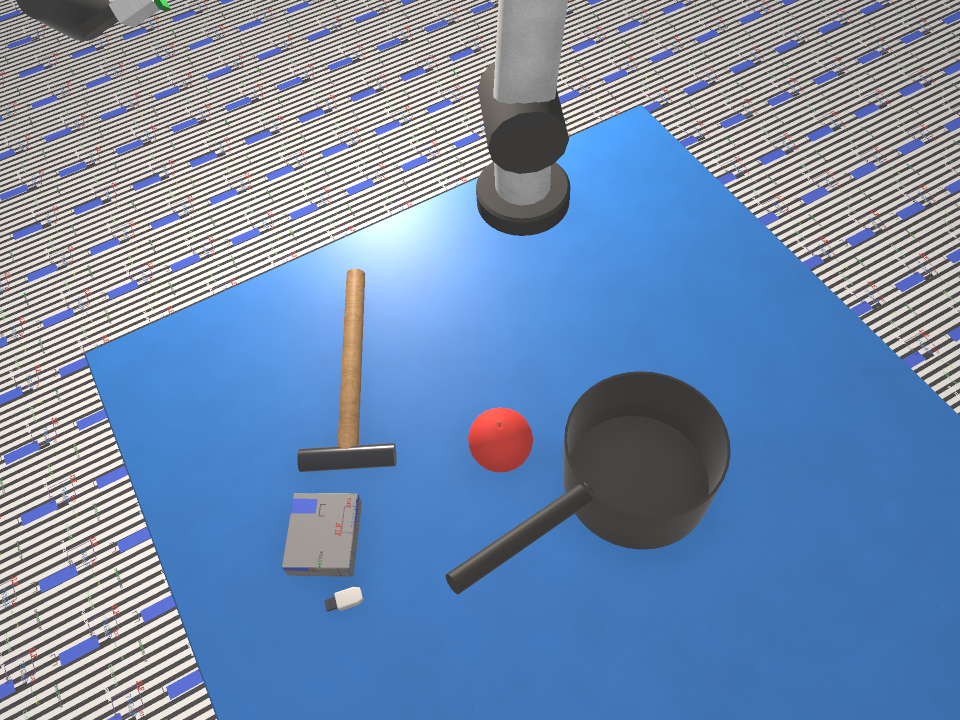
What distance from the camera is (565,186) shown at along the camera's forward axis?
1.146 metres

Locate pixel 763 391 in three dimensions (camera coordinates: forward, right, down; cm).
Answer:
(99.9, 33.9, 3.8)

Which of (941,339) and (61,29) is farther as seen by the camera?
(941,339)

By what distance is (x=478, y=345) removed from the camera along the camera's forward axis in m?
1.055

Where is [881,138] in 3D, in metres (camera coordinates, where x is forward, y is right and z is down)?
(2.138, 1.026, -0.566)

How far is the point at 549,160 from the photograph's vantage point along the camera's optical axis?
1.045m

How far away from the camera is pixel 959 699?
31.80 inches

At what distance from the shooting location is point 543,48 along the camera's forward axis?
36.40 inches

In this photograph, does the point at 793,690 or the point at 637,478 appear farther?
the point at 637,478

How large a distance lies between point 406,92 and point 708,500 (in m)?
1.782

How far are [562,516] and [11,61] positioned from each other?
8.034ft

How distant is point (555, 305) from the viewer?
1082 millimetres

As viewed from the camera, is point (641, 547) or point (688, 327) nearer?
point (641, 547)

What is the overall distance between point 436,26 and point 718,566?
6.648ft

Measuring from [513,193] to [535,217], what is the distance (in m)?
0.043

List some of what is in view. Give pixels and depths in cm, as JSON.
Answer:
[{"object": "pot", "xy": [629, 466], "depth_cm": 95.1}, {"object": "plug", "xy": [344, 599], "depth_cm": 88.0}]

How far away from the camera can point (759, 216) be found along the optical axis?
79.49 inches

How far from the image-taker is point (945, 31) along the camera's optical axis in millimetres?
2348
